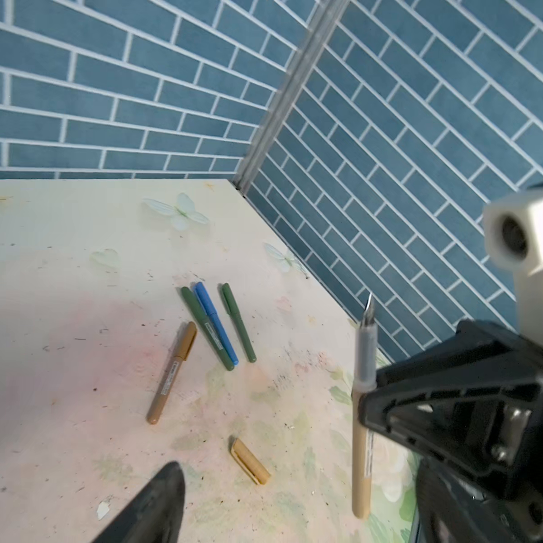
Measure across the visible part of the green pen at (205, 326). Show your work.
Actual size ≈ 13.7 cm
Opposite edges: (184, 287), (229, 370)
Size in pixels = √((229 − 184)² + (370 − 287)²) = 94 px
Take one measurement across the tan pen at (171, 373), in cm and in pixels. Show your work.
Actual size ≈ 13.1 cm
Opposite edges: (150, 423), (194, 324)
Size in pixels = √((194 − 150)² + (423 − 324)²) = 108 px
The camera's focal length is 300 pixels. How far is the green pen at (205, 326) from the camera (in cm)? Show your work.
Distance = focal length × actual size ÷ size in pixels = 300 × 13.7 ÷ 94 = 43.7 cm
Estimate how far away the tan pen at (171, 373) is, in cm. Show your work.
Distance = focal length × actual size ÷ size in pixels = 300 × 13.1 ÷ 108 = 36.4 cm
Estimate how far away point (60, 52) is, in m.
0.354
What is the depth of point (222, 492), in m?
0.330
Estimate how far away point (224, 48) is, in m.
0.499
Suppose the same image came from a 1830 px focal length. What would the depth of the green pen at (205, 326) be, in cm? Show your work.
Distance = focal length × actual size ÷ size in pixels = 1830 × 13.7 ÷ 94 = 266.7 cm
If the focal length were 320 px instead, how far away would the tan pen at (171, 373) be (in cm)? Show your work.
Distance = focal length × actual size ÷ size in pixels = 320 × 13.1 ÷ 108 = 38.8 cm
